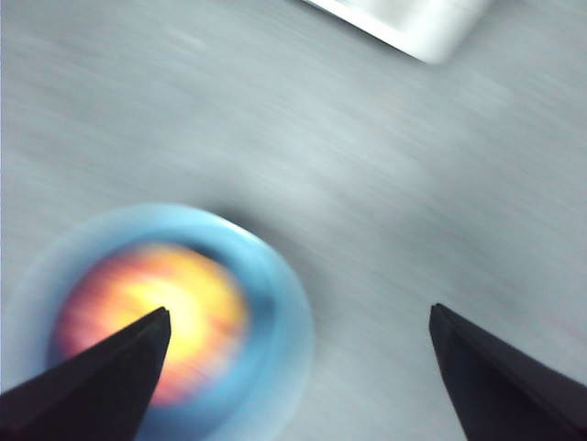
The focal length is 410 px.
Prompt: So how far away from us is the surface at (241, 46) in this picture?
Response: approx. 11.3in

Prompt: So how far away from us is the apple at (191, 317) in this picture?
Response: approx. 7.3in

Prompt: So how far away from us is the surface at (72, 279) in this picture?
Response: approx. 9.5in

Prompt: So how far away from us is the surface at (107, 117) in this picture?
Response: approx. 10.5in

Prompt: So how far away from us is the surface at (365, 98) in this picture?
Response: approx. 11.3in

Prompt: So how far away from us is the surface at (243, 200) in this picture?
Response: approx. 10.3in

